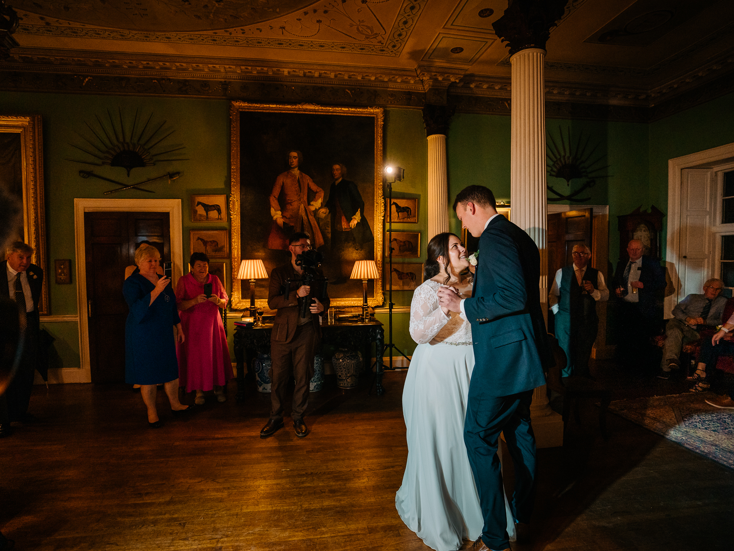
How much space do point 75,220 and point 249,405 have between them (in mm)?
3454

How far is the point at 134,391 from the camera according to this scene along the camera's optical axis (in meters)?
4.91

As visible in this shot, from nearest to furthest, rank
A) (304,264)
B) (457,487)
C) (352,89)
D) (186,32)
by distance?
(457,487)
(304,264)
(186,32)
(352,89)

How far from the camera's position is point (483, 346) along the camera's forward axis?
1.96 meters

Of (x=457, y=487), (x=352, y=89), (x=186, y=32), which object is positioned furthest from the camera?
(x=352, y=89)

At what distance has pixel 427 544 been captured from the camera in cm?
214

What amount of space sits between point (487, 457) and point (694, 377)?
4518 mm

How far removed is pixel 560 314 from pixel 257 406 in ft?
12.3

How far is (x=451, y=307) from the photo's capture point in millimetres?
1979

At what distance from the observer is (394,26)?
4635 millimetres

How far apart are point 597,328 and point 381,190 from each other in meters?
3.42

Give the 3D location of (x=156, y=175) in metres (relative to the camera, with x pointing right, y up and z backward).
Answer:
(-2.87, 1.37, -5.29)

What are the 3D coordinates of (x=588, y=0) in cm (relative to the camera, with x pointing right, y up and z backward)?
(236, 293, -421)

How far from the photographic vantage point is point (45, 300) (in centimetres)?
510

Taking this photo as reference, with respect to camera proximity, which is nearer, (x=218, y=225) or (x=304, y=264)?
(x=304, y=264)

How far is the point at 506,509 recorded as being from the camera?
2114 millimetres

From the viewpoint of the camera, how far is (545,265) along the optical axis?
349 centimetres

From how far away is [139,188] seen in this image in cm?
525

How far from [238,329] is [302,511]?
8.40 feet

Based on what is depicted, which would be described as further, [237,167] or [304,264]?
[237,167]

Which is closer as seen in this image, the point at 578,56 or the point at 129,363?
the point at 129,363

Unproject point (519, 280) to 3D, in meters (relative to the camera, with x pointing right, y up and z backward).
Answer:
(0.71, -0.02, -1.84)

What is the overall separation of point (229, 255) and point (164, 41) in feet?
9.04
